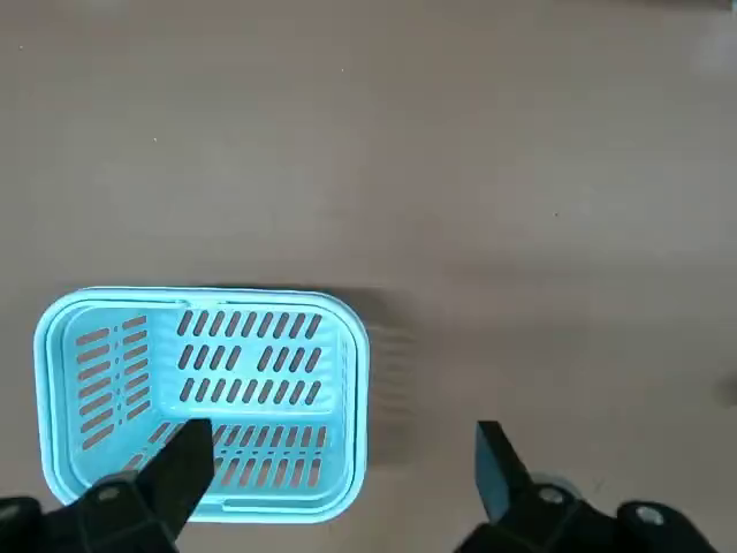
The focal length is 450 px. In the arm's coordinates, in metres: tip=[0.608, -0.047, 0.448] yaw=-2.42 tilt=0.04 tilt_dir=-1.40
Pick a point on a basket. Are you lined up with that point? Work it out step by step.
Basket: at (359, 402)
Spot straight below the gripper: (362, 290)
Offset right in the picture ≈ -0.001 m
Offset up in the picture ≈ -0.091 m
Picture right, in the arm's axes = (cos(yaw), sin(yaw)) = (cos(-2.42), sin(-2.42)) = (-0.751, -0.661)
Picture up, in the arm's axes = (-sin(yaw), cos(yaw)) = (0.661, -0.751)
Move = offset right × picture right + offset up × picture up = -0.001 × (-0.751, -0.661) + (-0.091) × (0.661, -0.751) = (-0.059, 0.069) m
Target = tip + move = (0.608, -0.047) + (-0.059, 0.069) = (0.549, 0.022) m
Length of the move = √((-0.059)² + 0.069²) = 0.091 m
Lined up (within 0.02 m)? 0.091 ≥ 0.02, so no
